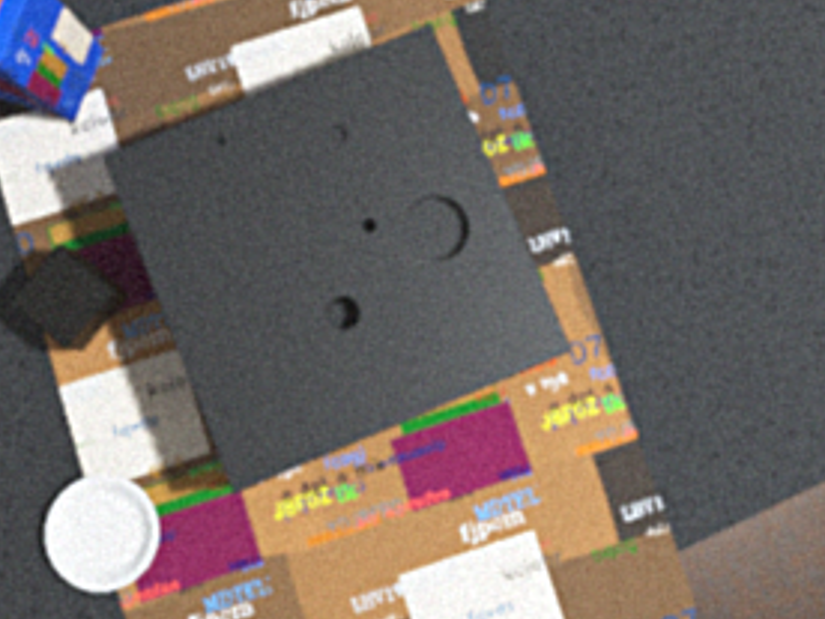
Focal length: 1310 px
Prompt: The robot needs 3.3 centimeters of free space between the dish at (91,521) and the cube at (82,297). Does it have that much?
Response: Yes

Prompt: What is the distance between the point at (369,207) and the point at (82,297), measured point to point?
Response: Approx. 17.0 centimeters

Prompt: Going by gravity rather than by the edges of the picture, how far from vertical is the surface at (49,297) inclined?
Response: Approx. 90 degrees

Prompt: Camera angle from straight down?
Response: Approx. 3 degrees

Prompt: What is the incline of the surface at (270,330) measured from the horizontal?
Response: Approx. 0 degrees

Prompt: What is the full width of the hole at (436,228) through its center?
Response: Approx. 3.5 centimeters

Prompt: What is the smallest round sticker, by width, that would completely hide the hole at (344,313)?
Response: Approx. 1.8 centimeters

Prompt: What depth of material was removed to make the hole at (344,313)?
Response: Approx. 1.7 centimeters

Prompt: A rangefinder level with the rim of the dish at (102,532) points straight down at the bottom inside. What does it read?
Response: Approx. 0.7 centimeters

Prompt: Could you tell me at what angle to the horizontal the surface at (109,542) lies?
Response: Approx. 0 degrees

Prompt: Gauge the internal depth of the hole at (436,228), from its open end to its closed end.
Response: Approx. 0.9 centimeters

